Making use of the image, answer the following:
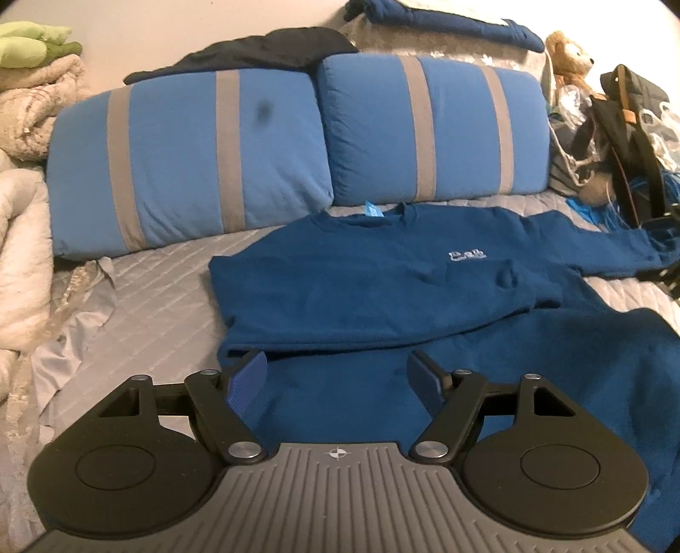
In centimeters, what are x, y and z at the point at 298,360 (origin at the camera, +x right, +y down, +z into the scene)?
(-3.9, 7.2, 29.4)

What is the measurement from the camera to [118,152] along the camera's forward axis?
409 millimetres

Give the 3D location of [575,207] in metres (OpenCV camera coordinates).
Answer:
(0.585, -0.191, 0.599)

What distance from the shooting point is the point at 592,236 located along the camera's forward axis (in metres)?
0.474

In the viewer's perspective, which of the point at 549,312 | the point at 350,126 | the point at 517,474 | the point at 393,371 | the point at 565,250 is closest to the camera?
the point at 517,474

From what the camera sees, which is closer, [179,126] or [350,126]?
[179,126]

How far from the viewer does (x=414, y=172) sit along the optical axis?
58.1cm

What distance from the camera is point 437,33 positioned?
1.794 ft

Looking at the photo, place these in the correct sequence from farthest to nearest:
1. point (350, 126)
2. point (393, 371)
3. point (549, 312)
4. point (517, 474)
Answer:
point (350, 126) > point (549, 312) > point (393, 371) > point (517, 474)

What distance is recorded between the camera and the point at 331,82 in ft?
1.667

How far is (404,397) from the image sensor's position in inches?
10.07

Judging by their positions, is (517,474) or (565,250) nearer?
(517,474)

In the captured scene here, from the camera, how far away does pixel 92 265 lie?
1.475ft

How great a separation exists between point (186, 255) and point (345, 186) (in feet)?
1.055

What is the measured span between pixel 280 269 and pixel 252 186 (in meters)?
0.192

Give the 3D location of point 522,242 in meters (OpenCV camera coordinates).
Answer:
(0.320, -0.074, 0.477)

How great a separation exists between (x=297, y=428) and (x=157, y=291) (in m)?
0.336

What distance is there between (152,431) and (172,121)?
54.5 cm

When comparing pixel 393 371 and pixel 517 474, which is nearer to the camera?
pixel 517 474

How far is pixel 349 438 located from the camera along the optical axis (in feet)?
0.742

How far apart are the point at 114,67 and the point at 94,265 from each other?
0.621 meters

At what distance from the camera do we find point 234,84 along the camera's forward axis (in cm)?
45.9

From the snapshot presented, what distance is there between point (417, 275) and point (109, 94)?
2.059 ft
